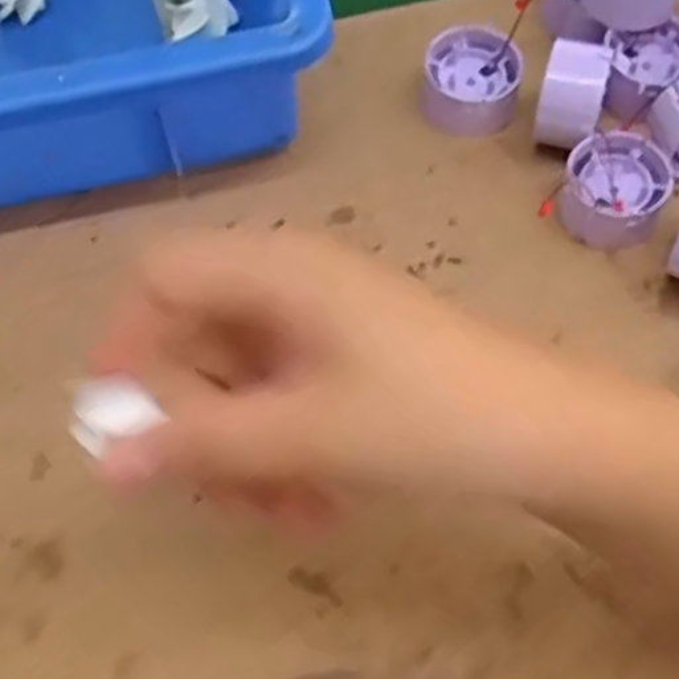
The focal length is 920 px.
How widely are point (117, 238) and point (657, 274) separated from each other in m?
0.243

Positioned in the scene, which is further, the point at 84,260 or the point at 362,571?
the point at 84,260

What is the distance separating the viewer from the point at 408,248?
1.372ft

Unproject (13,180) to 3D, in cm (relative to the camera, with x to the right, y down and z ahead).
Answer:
(-13.7, -6.6, 39.9)

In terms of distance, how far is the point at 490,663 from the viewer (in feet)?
1.081

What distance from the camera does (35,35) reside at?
1.577 feet

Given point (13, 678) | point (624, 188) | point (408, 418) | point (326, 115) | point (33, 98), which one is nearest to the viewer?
point (408, 418)

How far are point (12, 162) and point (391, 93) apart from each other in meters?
0.183

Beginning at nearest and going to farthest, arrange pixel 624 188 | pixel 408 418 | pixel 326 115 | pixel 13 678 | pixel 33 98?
pixel 408 418, pixel 13 678, pixel 33 98, pixel 624 188, pixel 326 115

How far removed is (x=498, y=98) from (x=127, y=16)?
19.8 cm

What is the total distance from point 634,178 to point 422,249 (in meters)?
0.100

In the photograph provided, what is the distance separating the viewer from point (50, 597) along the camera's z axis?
34.3 centimetres

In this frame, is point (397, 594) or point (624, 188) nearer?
point (397, 594)

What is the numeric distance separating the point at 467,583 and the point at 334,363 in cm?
15.4

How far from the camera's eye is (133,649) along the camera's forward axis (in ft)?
1.102

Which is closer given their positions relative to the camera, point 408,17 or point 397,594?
point 397,594

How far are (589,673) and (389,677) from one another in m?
0.075

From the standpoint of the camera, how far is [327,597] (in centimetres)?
34.1

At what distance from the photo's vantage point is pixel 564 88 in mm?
409

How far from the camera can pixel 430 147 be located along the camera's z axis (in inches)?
17.62

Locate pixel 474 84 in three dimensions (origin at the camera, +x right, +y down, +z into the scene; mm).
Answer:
(65, -122, 445)

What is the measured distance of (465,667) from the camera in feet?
1.078

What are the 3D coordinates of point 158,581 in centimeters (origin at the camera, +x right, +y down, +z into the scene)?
(-6.9, 9.2, 34.7)
